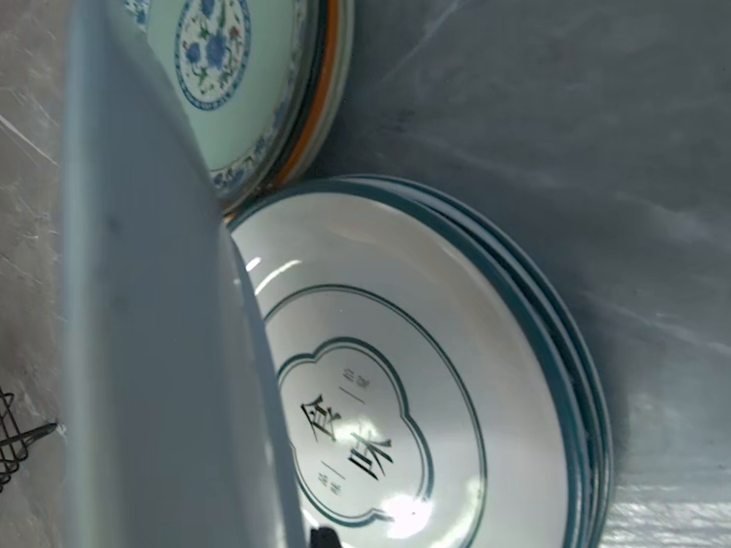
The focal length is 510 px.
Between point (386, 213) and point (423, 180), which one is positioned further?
point (423, 180)

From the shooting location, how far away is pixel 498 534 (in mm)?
176

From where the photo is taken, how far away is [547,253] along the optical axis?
0.189m

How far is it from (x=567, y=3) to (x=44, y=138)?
36.8 centimetres

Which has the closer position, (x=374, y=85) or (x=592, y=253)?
(x=592, y=253)

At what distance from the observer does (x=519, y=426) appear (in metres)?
0.167

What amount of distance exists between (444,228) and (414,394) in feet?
0.206

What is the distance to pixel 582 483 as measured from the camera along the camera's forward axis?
15.6cm

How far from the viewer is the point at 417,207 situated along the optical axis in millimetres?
170

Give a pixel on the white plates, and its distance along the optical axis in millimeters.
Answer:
(504, 327), 159 millimeters

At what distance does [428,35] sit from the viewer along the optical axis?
200 mm

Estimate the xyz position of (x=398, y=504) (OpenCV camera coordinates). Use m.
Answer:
(0.011, 0.084, 0.204)

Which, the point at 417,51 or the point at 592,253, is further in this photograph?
the point at 417,51

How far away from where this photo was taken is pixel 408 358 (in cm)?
19.3

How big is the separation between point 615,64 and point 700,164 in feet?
0.124

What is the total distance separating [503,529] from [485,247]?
0.281 ft

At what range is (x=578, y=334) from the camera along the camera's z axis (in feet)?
0.551

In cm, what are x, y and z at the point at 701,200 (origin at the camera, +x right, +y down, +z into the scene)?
(9.6, -2.1, 16.6)
